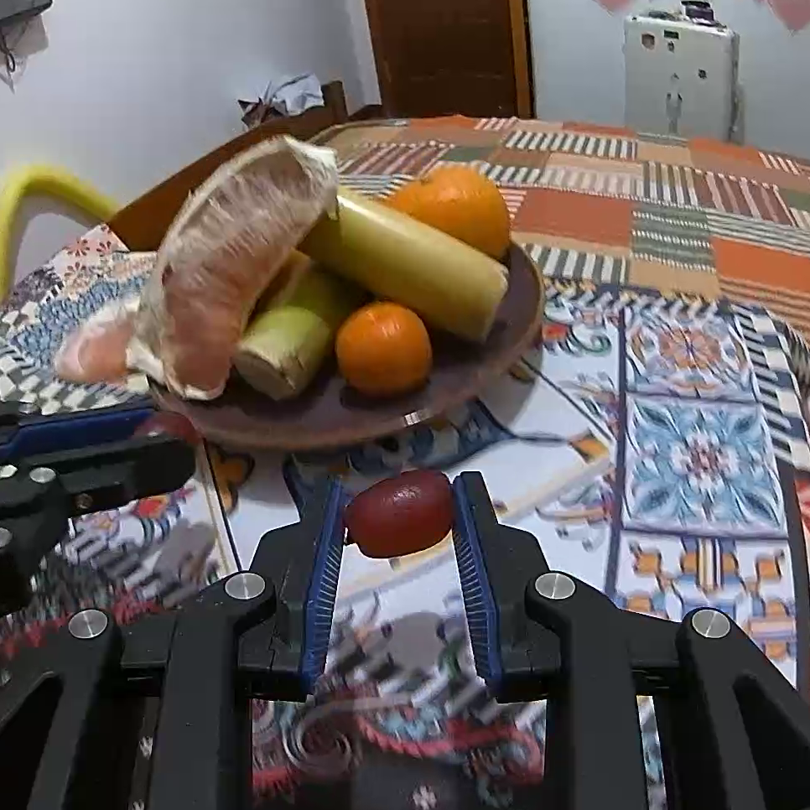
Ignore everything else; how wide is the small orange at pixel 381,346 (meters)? 0.036
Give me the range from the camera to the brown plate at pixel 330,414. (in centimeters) 20.2
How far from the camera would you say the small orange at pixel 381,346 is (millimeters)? 191
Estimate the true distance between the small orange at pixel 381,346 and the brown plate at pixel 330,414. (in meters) 0.035
